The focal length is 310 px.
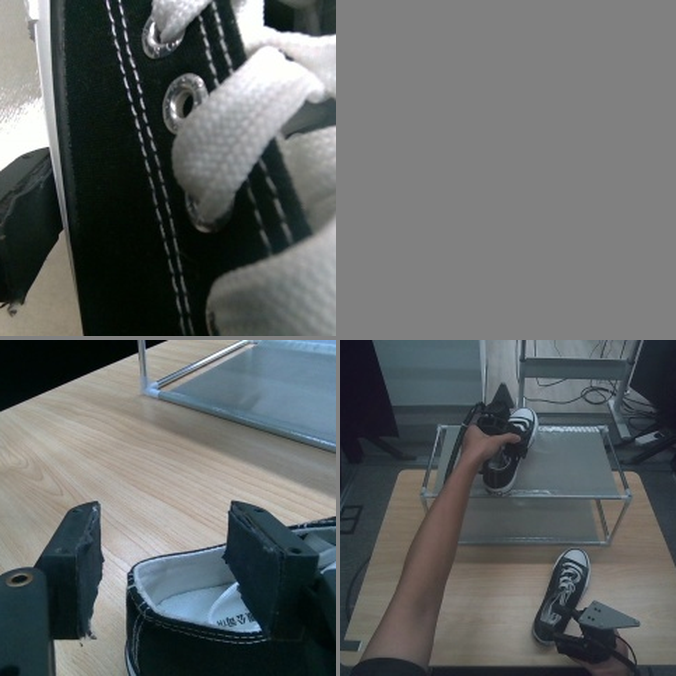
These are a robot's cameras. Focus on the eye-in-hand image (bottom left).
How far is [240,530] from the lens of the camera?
0.09 metres

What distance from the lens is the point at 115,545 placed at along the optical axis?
0.773 feet

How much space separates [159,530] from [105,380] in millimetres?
353

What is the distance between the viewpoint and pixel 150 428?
36.3 cm

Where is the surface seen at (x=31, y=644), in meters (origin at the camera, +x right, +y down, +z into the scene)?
(-0.023, 0.023, 0.048)

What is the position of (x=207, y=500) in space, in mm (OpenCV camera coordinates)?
(33, -7, 265)

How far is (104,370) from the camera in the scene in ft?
1.73

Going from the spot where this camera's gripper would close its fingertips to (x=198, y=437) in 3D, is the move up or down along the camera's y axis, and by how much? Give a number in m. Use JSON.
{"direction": "up", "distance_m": 0.085}

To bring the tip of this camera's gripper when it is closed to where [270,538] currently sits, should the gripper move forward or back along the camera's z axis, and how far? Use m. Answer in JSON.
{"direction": "back", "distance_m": 0.031}

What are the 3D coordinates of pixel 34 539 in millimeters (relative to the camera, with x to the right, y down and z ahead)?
(-113, 27, 247)

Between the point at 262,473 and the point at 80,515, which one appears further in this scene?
the point at 262,473

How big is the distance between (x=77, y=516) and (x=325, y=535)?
11.4 centimetres

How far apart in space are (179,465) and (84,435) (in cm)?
13.7

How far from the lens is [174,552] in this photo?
0.23 m

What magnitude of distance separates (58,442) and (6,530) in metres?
0.14

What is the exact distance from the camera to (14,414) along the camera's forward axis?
17.02 inches

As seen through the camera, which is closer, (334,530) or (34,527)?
(334,530)

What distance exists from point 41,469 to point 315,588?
30.7 centimetres

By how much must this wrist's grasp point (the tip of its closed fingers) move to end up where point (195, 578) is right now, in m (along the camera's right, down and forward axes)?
(0.016, 0.031, 0.049)

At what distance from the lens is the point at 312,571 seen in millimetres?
74

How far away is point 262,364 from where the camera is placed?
1.534 feet

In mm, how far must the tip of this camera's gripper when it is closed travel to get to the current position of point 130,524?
142

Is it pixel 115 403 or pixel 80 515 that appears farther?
pixel 115 403

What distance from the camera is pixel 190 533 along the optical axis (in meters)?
0.24

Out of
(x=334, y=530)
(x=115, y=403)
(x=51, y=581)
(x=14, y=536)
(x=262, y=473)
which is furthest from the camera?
(x=115, y=403)

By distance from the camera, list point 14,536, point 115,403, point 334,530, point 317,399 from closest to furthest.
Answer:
point 334,530
point 14,536
point 317,399
point 115,403

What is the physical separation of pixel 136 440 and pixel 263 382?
200 millimetres
